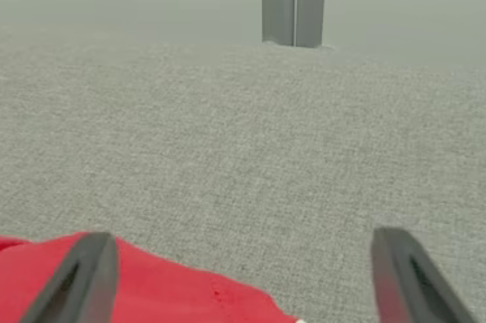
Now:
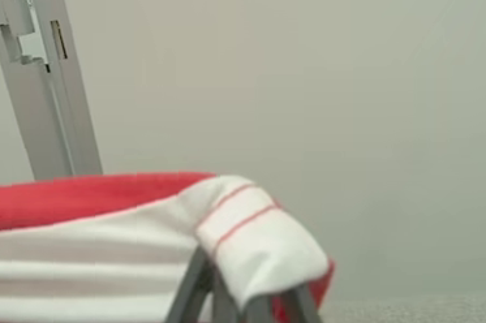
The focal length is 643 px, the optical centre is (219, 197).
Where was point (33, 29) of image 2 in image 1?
out of view
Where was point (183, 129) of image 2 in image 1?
out of view
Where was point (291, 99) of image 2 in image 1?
out of view
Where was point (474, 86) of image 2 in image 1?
out of view
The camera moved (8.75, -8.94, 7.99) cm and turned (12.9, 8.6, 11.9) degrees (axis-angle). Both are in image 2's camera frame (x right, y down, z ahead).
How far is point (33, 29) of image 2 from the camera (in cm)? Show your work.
Same point in image 1: out of view, so can't triangulate
Depth by eye ≈ 60.3 cm
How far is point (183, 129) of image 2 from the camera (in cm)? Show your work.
Same point in image 1: out of view, so can't triangulate
Depth by eye ≈ 62.6 cm
